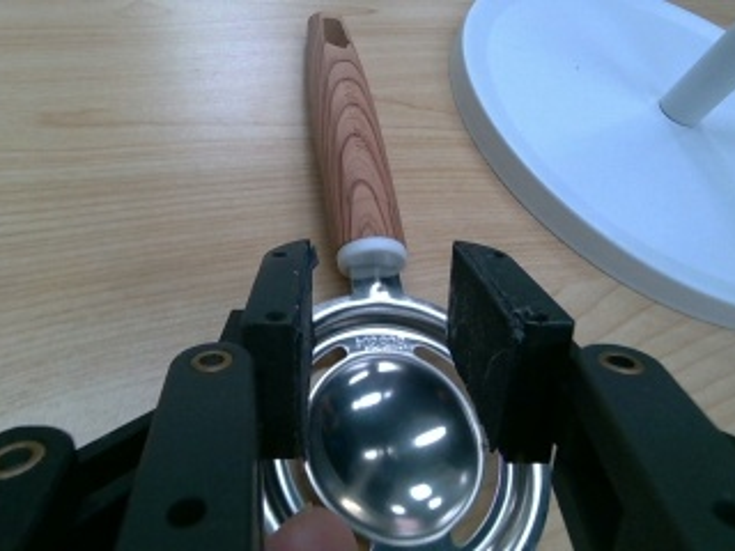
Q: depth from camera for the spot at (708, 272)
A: Around 18.2cm.
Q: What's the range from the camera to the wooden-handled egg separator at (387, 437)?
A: About 11.7cm from the camera.
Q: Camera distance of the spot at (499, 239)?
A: It's 17.7cm away.
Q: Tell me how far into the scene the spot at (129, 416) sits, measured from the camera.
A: I'd estimate 11.4cm.
